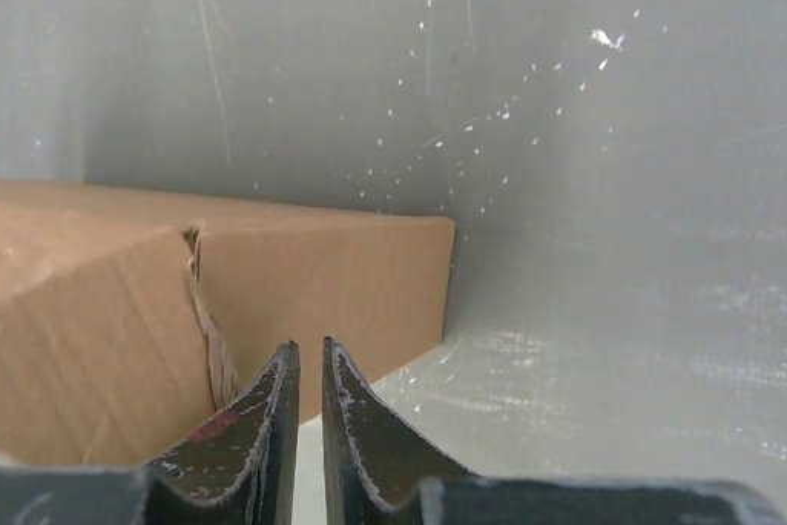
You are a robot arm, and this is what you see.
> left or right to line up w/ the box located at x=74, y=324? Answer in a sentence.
In this image, the box located at x=74, y=324 sits on the gripper's left.
